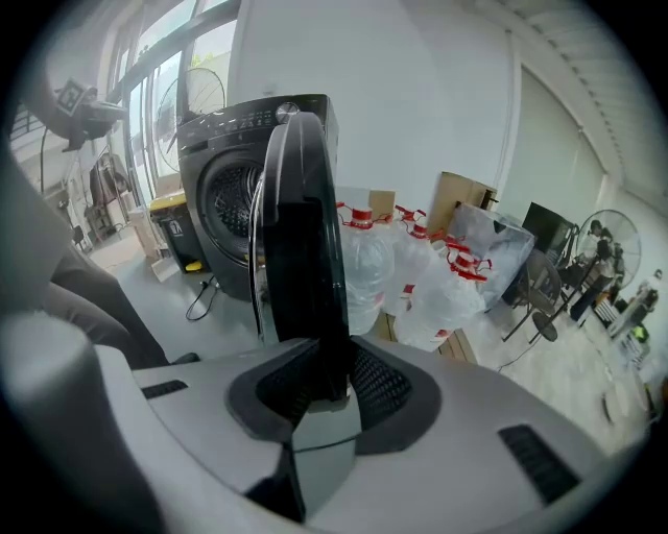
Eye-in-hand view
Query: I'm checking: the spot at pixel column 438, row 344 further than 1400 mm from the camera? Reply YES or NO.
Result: NO
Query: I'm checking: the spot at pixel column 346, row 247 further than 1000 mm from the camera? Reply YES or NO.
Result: NO
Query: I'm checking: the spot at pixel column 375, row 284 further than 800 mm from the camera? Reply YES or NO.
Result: NO
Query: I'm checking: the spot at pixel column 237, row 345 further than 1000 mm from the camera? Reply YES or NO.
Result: NO
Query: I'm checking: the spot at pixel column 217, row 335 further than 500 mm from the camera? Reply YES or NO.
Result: YES
